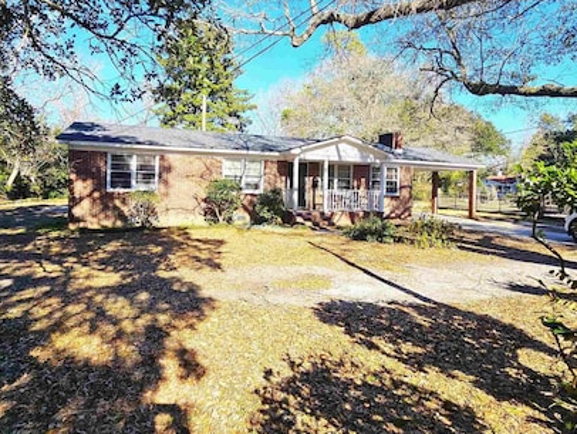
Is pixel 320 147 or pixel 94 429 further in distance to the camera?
pixel 320 147

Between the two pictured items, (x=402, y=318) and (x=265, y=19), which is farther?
(x=265, y=19)

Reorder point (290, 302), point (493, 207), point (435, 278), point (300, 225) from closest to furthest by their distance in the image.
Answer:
point (290, 302) < point (435, 278) < point (300, 225) < point (493, 207)

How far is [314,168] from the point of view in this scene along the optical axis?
60.6 feet

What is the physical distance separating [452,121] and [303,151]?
68.1 feet

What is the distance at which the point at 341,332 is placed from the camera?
515cm

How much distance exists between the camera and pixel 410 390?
3853mm

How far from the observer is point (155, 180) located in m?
14.9

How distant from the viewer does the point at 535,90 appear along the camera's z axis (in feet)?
22.1

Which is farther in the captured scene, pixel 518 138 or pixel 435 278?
pixel 518 138

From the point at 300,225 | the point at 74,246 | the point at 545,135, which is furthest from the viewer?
the point at 545,135

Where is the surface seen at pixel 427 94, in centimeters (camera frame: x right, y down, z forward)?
(489, -435, 1368)

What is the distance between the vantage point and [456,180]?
38.2m

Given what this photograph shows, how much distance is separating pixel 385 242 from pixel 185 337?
28.9 ft

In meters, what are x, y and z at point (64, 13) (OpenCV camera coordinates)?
(-2.69, -2.46, 4.63)

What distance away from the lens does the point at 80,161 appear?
1371 cm

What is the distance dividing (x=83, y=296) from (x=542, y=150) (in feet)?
134

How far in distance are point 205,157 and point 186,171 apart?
36.5 inches

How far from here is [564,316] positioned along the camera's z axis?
6102mm

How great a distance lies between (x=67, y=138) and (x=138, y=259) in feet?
21.9

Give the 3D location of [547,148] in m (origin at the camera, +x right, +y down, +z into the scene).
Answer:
(22.84, -6.12, 34.44)

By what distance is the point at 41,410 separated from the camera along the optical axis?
3.50 m

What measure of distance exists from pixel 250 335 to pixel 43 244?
28.2ft
